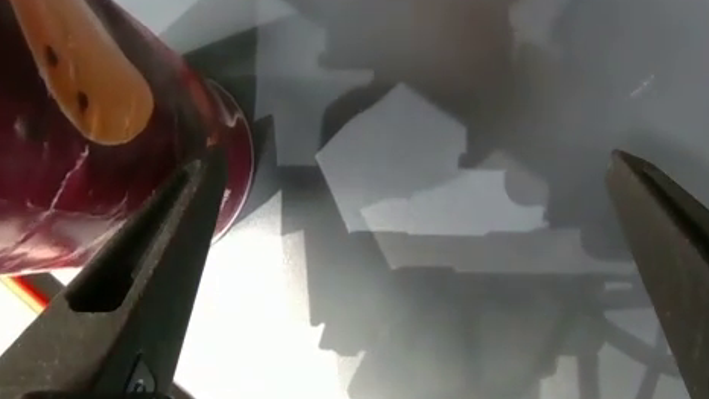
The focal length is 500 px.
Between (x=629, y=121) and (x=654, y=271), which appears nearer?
(x=654, y=271)

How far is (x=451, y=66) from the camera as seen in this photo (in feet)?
0.600

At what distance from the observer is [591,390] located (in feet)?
0.522

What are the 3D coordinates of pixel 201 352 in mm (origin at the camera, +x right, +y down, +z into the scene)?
(-52, 53, 178)

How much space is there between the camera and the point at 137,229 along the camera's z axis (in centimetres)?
9.1

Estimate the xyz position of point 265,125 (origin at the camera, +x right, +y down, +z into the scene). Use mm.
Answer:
(-33, -28, 187)

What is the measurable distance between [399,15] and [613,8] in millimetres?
82

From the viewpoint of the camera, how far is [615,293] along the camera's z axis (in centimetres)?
16.4

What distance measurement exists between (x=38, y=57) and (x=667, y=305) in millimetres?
119

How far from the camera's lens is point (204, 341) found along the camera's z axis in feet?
0.583

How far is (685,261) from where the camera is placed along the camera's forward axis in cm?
8.4

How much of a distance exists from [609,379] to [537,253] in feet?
0.150

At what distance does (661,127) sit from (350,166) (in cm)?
11.3

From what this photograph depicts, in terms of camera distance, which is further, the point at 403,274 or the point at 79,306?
the point at 403,274

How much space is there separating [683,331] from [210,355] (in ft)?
0.473

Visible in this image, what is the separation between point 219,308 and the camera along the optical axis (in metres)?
0.179

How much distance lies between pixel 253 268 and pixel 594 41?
15.1 cm

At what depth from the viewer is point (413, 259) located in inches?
6.79

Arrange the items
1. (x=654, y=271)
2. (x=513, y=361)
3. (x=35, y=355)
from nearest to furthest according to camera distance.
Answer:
1. (x=35, y=355)
2. (x=654, y=271)
3. (x=513, y=361)

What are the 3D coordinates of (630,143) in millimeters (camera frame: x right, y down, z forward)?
(99, -20, 172)

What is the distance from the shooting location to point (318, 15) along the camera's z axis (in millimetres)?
192

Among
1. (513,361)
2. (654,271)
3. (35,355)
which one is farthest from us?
(513,361)

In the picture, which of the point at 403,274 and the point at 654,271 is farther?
the point at 403,274
